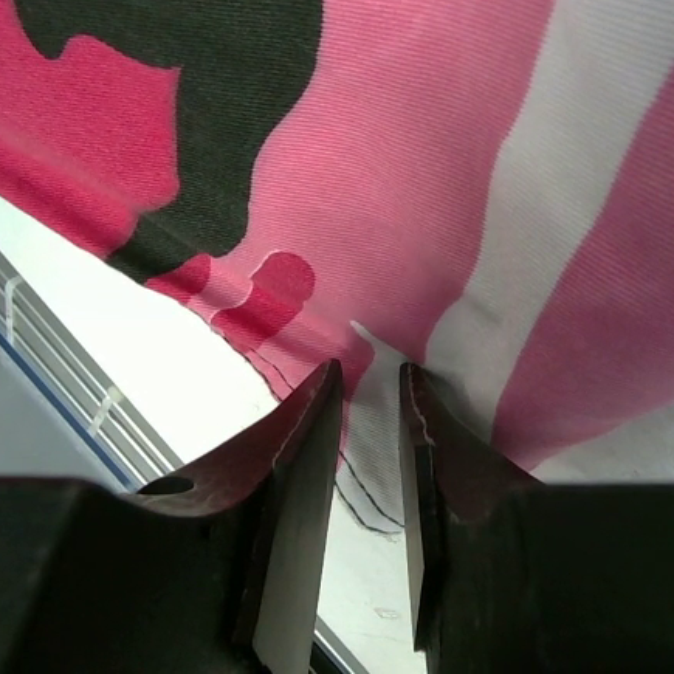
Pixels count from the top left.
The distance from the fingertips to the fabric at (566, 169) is 8 centimetres.
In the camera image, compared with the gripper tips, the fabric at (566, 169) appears higher.
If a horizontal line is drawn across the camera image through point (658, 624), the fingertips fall above it.
